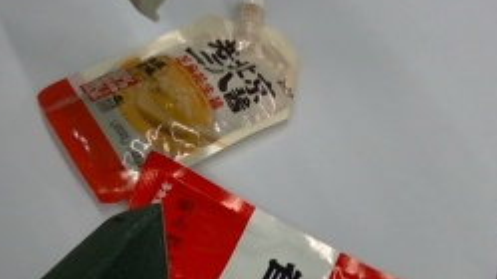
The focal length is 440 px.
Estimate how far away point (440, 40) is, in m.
0.35
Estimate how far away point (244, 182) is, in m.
0.27
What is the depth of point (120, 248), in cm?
7.5
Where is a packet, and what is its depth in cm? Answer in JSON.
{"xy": [172, 100], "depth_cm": 26.0}
